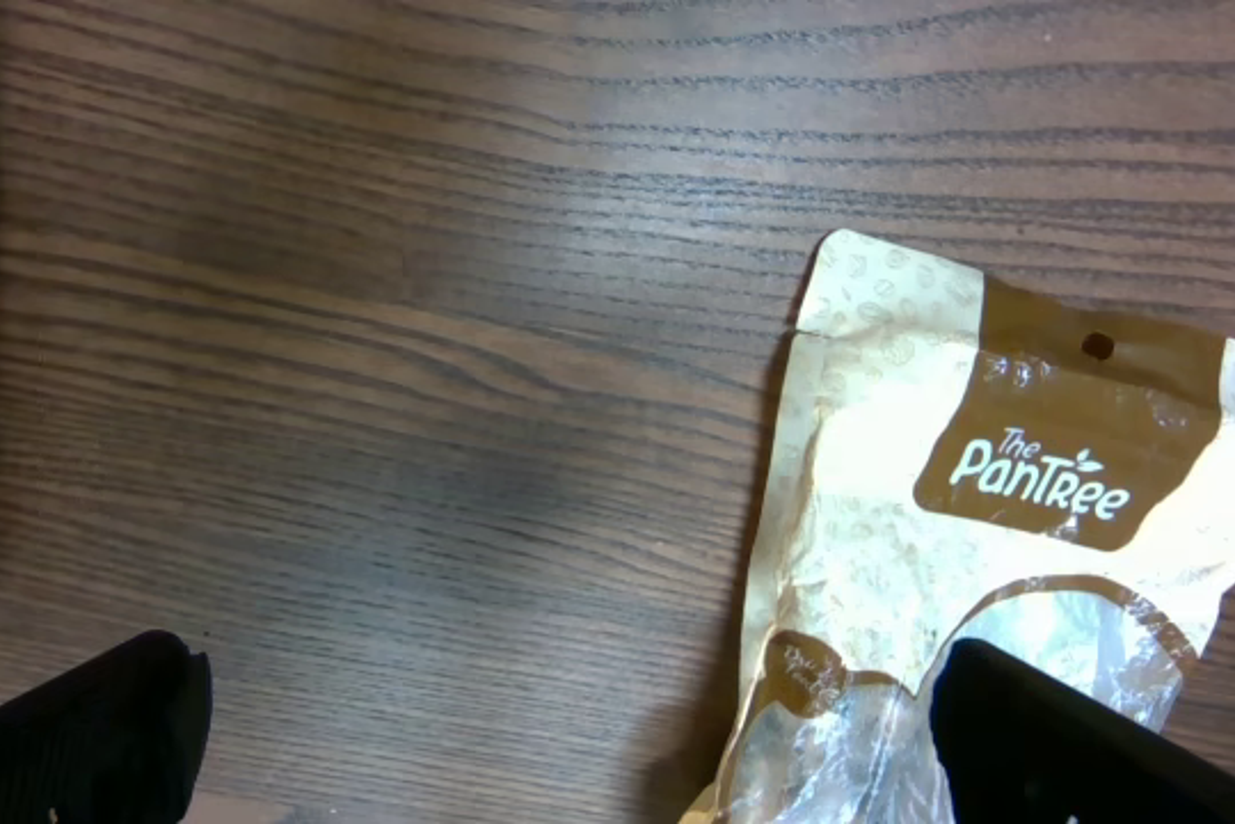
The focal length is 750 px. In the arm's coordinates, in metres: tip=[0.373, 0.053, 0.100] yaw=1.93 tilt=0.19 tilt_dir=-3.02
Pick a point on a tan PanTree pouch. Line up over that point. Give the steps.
Tan PanTree pouch: at (1023, 500)
Going straight down, the gripper lands at: (528, 432)
Offset right in the picture ≈ 0.131 m
Offset up in the picture ≈ -0.014 m
Picture right, in the arm's axes = (cos(yaw), sin(yaw)) = (cos(1.93), sin(1.93)) = (-0.352, 0.936)
Picture up, in the arm's axes = (-sin(yaw), cos(yaw)) = (-0.936, -0.352)
Move = offset right × picture right + offset up × picture up = 0.131 × (-0.352, 0.936) + (-0.014) × (-0.936, -0.352) = (-0.033, 0.128) m
New position = tip + move = (0.373, 0.053) + (-0.033, 0.128) = (0.340, 0.181) m
Distance to move = √((-0.033)² + 0.128²) = 0.132 m
Lined up already (within 0.02 m)? 0.132 ≥ 0.02, so no
